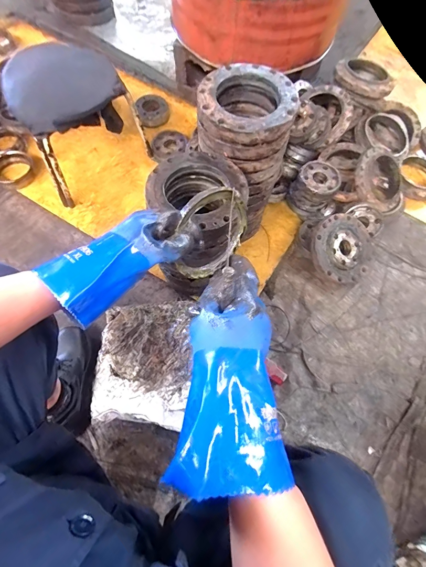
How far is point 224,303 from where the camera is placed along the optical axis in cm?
30.2

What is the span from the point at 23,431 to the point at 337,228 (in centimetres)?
85.0

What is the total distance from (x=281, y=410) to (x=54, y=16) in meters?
1.685

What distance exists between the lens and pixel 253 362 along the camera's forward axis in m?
0.285

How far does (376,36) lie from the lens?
140.6 centimetres

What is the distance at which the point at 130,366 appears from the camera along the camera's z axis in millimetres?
762

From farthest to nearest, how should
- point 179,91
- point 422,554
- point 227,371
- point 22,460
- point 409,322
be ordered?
1. point 179,91
2. point 409,322
3. point 422,554
4. point 22,460
5. point 227,371

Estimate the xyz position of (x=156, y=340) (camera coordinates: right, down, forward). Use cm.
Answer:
(-15.2, 15.3, 80.7)

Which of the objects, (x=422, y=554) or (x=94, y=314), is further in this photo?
(x=422, y=554)

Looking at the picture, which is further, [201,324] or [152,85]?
[152,85]

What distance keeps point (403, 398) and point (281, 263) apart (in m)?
0.477

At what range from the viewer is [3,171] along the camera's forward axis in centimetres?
100.0

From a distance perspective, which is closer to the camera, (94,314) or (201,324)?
(201,324)

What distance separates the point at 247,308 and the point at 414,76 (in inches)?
62.11

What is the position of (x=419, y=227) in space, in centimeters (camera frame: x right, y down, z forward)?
(69.3, -18.7, 101.7)

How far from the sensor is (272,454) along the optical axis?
10.39 inches

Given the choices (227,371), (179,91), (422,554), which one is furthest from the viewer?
(179,91)

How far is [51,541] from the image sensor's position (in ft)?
0.768

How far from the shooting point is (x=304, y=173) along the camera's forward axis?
0.900m

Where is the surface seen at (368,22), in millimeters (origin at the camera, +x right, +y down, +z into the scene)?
(730, -1231, 1427)

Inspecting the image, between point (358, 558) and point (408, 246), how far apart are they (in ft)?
3.091

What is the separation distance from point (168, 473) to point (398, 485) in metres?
0.733

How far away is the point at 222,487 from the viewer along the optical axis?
0.798 ft
